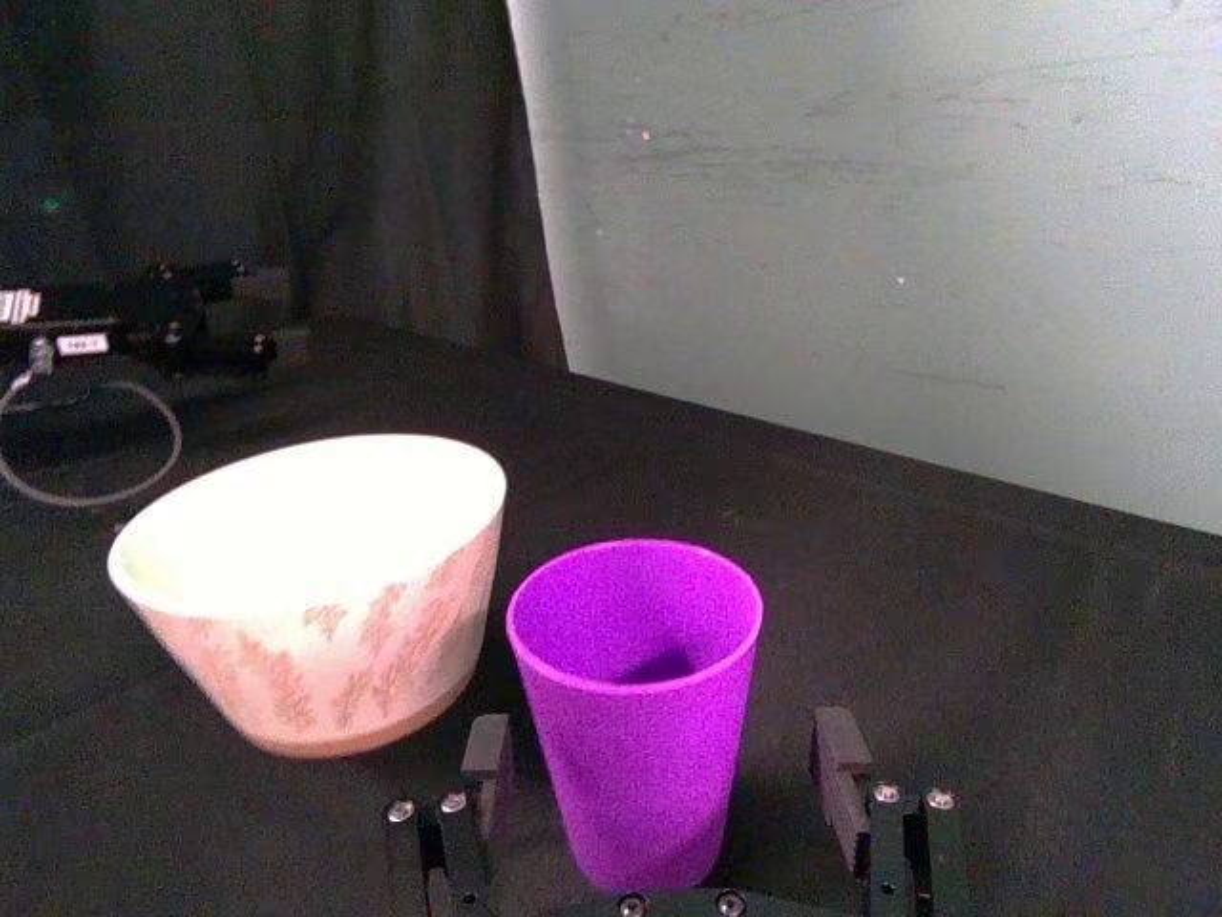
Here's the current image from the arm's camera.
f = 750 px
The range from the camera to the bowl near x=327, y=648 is 218mm.
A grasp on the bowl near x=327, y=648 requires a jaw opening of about 106mm.
